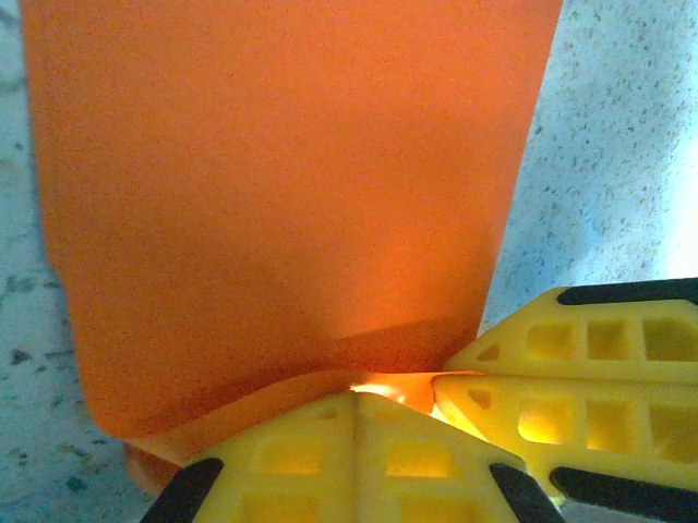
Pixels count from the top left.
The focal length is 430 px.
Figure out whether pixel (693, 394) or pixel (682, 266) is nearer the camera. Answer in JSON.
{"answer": "pixel (693, 394)"}
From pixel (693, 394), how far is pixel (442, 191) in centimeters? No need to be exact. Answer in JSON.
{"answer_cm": 6}
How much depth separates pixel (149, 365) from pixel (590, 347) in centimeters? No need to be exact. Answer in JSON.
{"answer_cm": 3}
